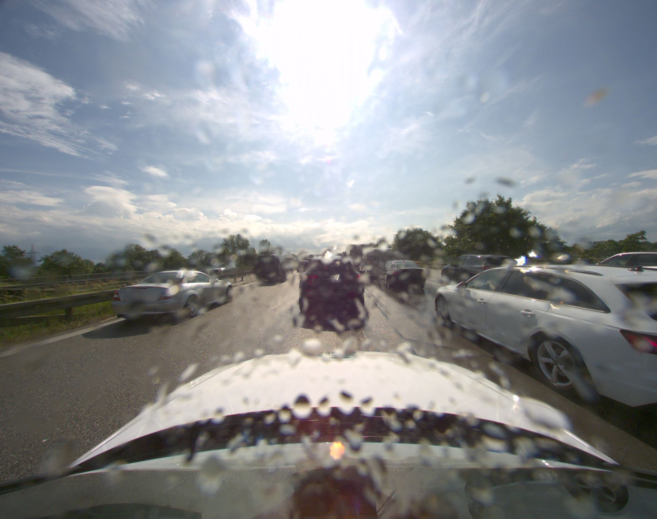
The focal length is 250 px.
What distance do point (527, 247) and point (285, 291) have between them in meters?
29.7

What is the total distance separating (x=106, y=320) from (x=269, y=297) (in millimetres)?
4971

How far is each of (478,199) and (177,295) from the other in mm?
35808

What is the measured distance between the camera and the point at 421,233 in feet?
176

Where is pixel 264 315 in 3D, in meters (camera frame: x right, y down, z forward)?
(-1.93, 1.59, 6.91)

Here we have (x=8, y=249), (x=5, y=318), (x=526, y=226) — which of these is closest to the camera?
(x=5, y=318)

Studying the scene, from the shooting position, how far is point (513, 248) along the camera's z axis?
1127 inches

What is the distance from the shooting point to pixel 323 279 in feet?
21.7

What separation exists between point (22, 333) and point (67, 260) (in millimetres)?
73159

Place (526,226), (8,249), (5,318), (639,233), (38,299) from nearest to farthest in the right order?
(5,318) < (38,299) < (639,233) < (526,226) < (8,249)

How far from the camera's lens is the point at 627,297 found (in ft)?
7.62

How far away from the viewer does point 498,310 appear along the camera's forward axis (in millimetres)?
3699

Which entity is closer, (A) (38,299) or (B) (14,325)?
(B) (14,325)

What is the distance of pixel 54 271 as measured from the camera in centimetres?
5290

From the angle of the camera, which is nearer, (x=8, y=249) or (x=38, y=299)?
(x=38, y=299)

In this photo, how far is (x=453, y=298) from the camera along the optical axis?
5032 mm

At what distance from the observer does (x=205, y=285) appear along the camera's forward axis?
7.47m

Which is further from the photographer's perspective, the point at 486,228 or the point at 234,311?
the point at 486,228

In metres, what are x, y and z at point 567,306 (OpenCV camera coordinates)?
(2.65, 0.54, 2.77)

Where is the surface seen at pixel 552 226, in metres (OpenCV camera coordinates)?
(25.29, -3.62, 28.31)

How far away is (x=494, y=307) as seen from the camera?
3.80 meters

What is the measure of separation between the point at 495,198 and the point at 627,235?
11.4 m

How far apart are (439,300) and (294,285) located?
989 cm
